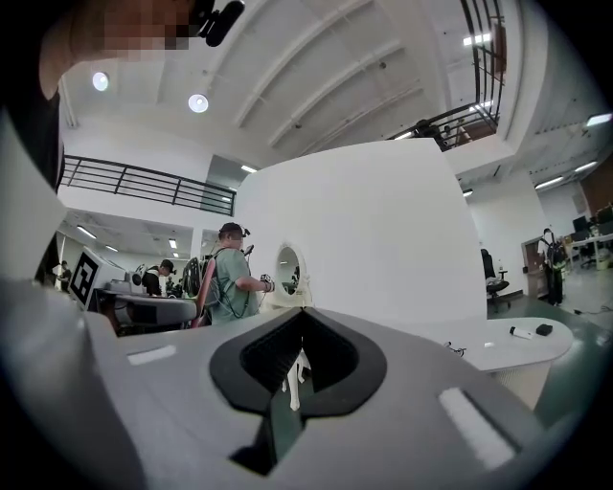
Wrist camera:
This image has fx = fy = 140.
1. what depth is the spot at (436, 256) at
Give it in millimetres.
734 mm
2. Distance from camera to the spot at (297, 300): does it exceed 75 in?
no
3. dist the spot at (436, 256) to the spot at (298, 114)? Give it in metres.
5.794 m
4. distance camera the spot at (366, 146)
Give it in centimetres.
118.0 cm
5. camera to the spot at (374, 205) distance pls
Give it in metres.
1.093 m
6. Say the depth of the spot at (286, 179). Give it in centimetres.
204.5 cm
